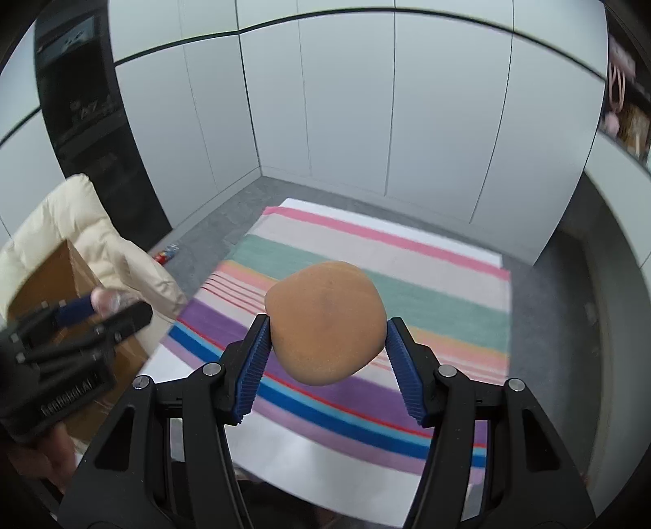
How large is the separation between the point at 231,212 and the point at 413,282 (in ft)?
4.03

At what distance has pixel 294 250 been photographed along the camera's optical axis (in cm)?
50.3

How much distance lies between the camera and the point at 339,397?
306 millimetres

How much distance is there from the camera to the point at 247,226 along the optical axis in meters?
1.29

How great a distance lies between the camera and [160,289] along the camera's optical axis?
1.298ft

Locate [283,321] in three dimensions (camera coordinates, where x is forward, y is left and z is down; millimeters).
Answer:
(107, 19, 28)

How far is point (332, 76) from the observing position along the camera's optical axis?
0.95 m

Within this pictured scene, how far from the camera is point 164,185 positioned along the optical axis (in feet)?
3.45

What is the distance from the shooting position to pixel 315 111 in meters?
1.14

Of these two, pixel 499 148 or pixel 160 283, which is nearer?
pixel 160 283

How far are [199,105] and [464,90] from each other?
1.25 metres

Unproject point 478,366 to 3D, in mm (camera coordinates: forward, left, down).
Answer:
(312, -239, 173)

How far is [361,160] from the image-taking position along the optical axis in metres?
1.21

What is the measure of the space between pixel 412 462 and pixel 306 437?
5.73 inches

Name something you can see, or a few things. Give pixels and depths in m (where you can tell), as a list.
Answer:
- bottle (107,301)
- tan rounded sponge (326,322): 0.108 m

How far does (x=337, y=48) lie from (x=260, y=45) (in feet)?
1.58

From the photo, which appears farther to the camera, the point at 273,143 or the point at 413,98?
the point at 273,143

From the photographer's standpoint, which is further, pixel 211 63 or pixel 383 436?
pixel 211 63
